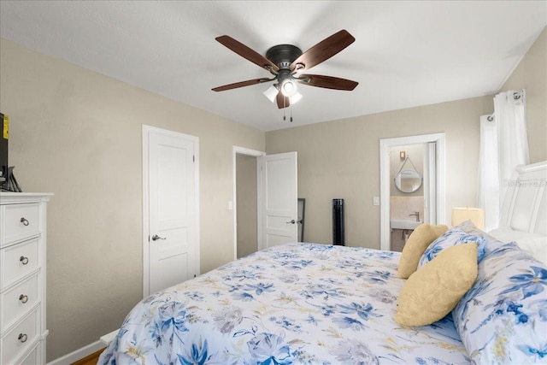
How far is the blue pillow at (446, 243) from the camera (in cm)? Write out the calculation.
Endpoints: (420, 258), (485, 253)
Physical size ≈ 37.4 cm
Size in pixels = √((485 - 420)² + (258 - 253)²) = 65 px
Focal length ≈ 260 px
Depth = focal length × physical size / size in pixels = 260 × 37.4 / 65 = 149.6 cm
